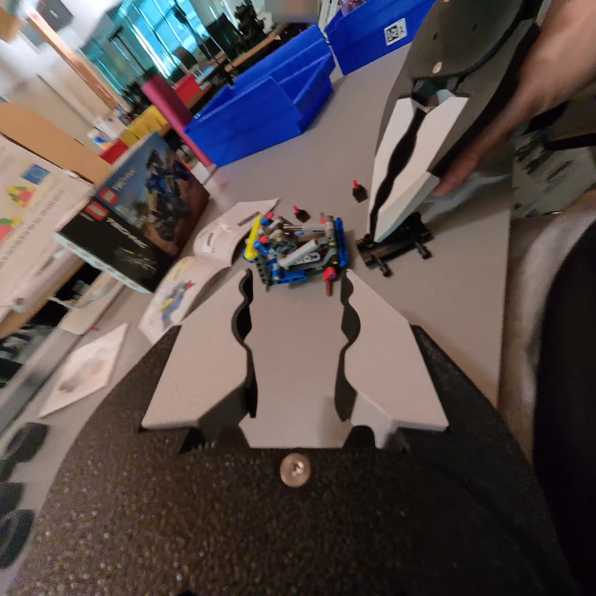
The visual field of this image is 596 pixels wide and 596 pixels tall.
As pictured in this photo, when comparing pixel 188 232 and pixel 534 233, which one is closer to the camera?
pixel 534 233

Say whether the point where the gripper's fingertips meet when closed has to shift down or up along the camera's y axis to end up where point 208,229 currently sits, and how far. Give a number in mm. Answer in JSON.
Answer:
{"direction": "up", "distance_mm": 94}

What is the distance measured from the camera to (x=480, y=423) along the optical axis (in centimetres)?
6.2

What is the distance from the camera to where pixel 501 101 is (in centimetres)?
13.8

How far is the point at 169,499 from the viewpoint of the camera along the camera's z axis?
0.046 metres

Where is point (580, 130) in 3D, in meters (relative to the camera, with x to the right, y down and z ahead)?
(0.239, -0.141, 0.211)

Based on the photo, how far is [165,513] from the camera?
4.4 cm

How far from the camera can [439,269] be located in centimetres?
18.9

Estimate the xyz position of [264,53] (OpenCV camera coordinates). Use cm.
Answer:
(-36.7, -263.7, 269.7)

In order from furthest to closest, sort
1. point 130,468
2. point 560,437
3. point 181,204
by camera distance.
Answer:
point 181,204 > point 560,437 > point 130,468

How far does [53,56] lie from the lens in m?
4.847

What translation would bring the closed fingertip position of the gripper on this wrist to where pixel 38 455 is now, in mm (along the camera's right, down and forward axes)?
(-318, 208, 154)

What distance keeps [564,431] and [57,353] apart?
670 millimetres

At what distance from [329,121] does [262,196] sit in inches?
7.61

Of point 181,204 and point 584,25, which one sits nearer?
point 584,25

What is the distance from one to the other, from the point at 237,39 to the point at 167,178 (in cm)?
389.3

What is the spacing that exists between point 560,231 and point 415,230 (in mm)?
90

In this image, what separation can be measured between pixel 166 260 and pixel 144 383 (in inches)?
15.75

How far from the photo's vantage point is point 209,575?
0.038 metres

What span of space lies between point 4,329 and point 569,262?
62.2 centimetres

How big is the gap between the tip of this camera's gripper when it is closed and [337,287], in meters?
0.084

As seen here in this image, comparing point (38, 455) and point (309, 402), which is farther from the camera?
point (38, 455)

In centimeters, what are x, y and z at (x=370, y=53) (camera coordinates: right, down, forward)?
(16.8, -56.9, 58.3)

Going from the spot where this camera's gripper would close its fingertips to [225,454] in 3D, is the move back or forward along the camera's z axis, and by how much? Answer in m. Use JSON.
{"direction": "back", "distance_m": 0.100}

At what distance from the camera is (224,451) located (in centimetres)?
5.3

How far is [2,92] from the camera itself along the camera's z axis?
4.604m

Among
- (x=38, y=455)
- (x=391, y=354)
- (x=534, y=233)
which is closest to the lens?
(x=391, y=354)
